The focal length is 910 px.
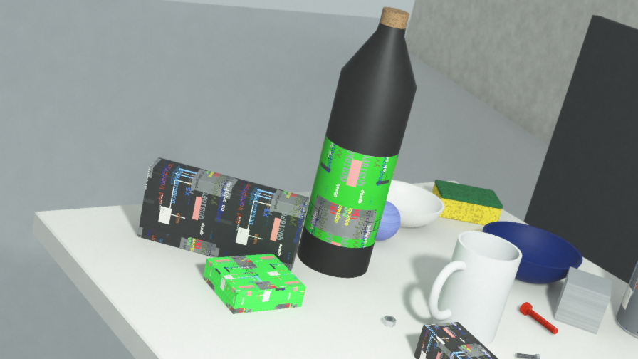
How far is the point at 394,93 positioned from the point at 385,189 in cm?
11.9

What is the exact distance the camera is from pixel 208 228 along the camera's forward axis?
103.7cm

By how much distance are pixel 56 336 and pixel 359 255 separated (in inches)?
50.86

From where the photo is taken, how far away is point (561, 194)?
161.9cm

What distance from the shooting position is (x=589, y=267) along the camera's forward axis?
127.7cm

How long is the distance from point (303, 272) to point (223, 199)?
0.13m

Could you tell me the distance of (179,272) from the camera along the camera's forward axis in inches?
39.31

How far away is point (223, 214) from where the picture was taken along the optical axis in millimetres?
1029

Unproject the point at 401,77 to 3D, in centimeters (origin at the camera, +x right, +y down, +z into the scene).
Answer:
(9.1, -11.1, 100.1)

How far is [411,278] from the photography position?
1114 millimetres

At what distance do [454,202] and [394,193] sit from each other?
0.09m

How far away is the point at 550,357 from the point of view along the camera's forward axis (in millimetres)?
1009

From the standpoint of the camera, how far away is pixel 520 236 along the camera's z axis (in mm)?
1252

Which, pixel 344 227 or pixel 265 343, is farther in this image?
pixel 344 227

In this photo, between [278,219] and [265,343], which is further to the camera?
[278,219]

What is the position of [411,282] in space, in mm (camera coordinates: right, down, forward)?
(112, 124, 1105)

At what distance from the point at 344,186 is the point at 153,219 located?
22.1 centimetres

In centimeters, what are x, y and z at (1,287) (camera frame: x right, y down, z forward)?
(-79.5, 27.0, 228.8)

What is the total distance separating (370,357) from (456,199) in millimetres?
447

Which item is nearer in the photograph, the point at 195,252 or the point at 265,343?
the point at 265,343

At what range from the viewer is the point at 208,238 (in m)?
1.04
